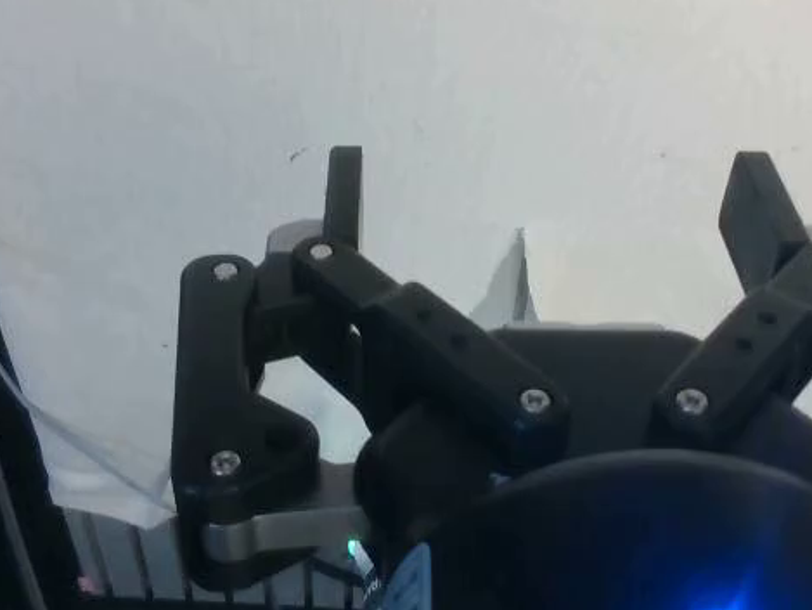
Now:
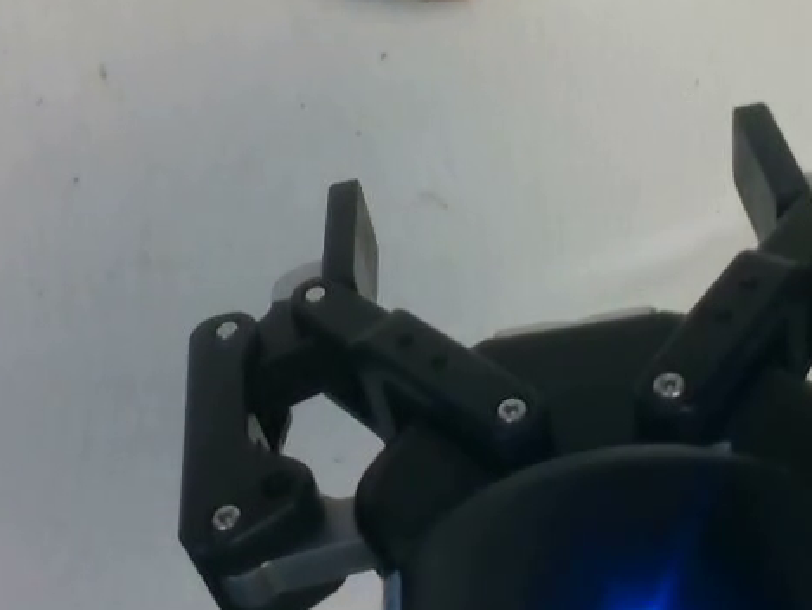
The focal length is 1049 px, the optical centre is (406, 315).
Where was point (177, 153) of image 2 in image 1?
out of view
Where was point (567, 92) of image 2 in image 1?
out of view
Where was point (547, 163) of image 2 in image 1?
out of view
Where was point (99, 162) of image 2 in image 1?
out of view
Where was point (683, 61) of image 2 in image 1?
out of view
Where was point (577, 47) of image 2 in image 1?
out of view
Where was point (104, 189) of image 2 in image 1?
out of view
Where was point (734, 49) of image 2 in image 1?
out of view
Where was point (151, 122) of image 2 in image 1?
out of view
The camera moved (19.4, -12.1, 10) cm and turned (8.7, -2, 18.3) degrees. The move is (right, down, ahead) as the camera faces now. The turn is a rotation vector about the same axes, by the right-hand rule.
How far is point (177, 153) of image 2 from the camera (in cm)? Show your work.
In image 1: out of view, so can't triangulate
Depth ≈ 44.2 cm
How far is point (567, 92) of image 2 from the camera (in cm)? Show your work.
In image 1: out of view, so can't triangulate
Depth ≈ 44.9 cm
